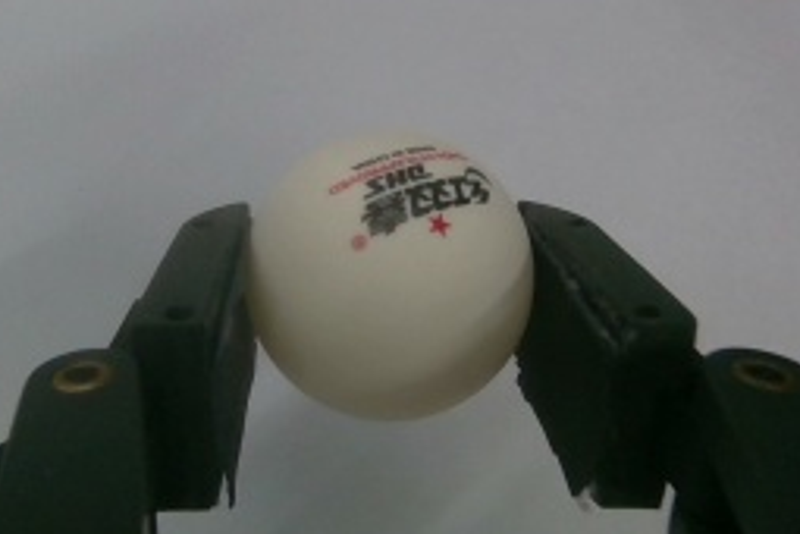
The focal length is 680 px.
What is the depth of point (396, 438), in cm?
15.0
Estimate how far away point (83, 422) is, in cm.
6.2
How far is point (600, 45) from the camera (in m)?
0.22
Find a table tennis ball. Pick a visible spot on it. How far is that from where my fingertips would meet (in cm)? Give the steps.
Where the fingertips would meet: at (379, 256), depth: about 11.2 cm
Table tennis ball: at (387, 252), depth: about 6.7 cm
Ahead = object depth - fingertip depth = 6.7 - 11.2 = -4.5 cm
Right of the fingertips: about -0.4 cm
Down from the fingertips: about -0.3 cm
Distance = sqrt(ahead^2 + right^2 + down^2) = sqrt((-4.5)^2 + (-0.4)^2 + (-0.3)^2) = 4.5 cm
